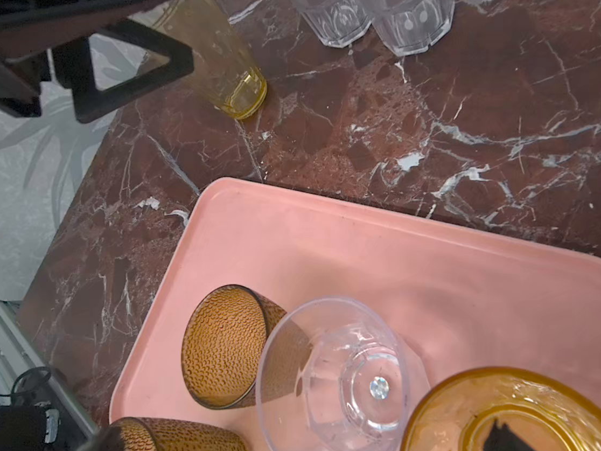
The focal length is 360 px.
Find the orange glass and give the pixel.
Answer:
(440,449)

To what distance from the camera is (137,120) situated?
0.59 meters

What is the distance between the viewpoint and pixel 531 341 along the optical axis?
216mm

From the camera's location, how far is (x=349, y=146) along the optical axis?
346mm

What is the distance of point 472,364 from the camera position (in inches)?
8.97

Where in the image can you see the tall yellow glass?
[228, 68]

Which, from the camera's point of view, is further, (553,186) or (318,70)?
(318,70)

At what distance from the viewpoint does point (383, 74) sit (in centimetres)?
35.5

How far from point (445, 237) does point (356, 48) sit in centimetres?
22.6

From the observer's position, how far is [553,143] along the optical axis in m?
0.25

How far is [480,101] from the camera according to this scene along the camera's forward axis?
0.29 metres

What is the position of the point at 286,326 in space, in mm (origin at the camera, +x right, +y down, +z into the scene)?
(-8, 54, 204)

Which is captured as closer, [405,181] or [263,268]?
[405,181]

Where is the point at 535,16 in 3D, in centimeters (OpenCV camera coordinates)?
(18.6, -15.4, 29.4)

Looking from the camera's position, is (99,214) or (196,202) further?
(99,214)

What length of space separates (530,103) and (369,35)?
180 mm

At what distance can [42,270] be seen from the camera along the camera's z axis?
0.58 meters

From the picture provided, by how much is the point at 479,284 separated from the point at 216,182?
0.28m

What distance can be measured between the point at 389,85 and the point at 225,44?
0.554ft
